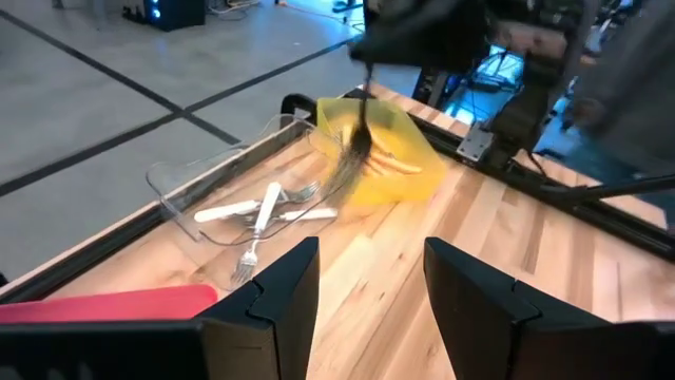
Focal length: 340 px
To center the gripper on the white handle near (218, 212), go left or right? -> left
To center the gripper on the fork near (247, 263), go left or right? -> left
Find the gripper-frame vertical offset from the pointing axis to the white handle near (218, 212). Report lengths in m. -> down 0.143 m
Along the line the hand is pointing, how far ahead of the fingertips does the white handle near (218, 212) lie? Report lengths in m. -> about 0.366 m
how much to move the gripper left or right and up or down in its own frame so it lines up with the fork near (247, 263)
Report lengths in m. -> left 0.138 m and down 0.191 m
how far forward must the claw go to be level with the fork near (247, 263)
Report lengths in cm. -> about 30.5 cm
